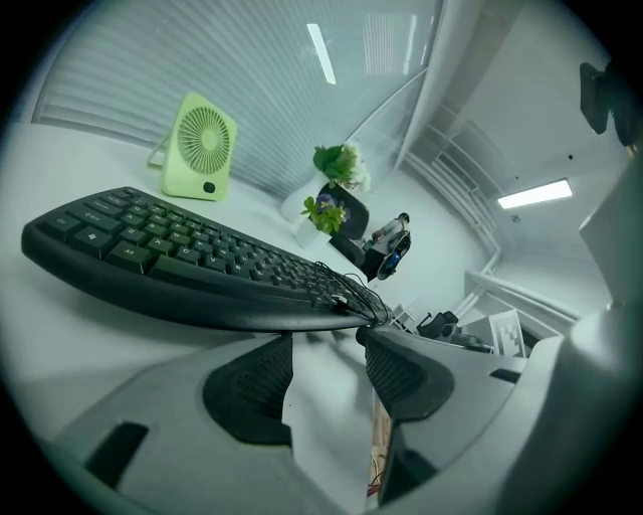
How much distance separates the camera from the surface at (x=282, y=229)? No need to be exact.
0.4 m

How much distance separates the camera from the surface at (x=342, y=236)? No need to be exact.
0.7 m

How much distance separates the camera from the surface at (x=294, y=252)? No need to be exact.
0.3 m

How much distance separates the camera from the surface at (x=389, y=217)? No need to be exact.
2.8 m

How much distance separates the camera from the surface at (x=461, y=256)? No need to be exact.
2.6 m

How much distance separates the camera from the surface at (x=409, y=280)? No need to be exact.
2.9 m

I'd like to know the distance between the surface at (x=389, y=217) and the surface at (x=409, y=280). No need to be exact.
1.3 m

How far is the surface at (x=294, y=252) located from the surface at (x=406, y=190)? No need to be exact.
3.1 m

